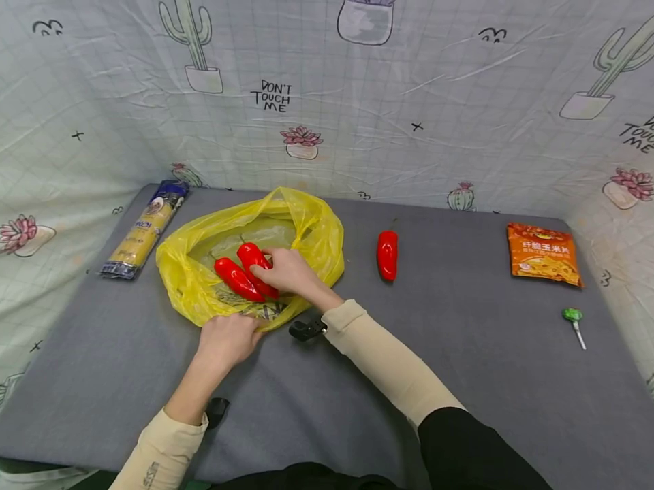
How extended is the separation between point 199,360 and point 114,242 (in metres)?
0.46

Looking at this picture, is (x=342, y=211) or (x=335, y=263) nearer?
(x=335, y=263)

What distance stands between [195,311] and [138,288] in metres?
0.16

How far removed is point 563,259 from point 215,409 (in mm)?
713

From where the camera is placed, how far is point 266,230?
69.0 centimetres

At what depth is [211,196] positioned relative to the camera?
766mm

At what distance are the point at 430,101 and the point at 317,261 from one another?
1.191 ft

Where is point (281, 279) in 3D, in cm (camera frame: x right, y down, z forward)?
(-7.3, 6.0, 50.4)

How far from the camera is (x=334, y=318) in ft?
1.49

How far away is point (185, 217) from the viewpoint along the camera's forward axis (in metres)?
0.71

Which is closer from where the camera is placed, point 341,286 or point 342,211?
point 341,286

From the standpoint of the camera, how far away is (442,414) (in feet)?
1.19

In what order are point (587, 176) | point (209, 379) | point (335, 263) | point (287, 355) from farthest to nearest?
1. point (587, 176)
2. point (335, 263)
3. point (287, 355)
4. point (209, 379)

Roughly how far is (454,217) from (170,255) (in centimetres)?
62.5

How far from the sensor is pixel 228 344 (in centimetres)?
43.5

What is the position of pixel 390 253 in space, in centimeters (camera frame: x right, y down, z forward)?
(12.7, 1.9, 64.4)

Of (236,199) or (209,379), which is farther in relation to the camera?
(236,199)

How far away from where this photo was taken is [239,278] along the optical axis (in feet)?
1.90

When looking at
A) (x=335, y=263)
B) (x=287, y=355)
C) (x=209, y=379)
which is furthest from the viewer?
(x=335, y=263)

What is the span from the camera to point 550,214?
0.76m

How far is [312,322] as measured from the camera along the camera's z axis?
0.49m

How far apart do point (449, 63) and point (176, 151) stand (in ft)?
1.80

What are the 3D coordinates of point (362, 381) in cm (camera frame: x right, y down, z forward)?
(5.6, 24.0, 50.9)
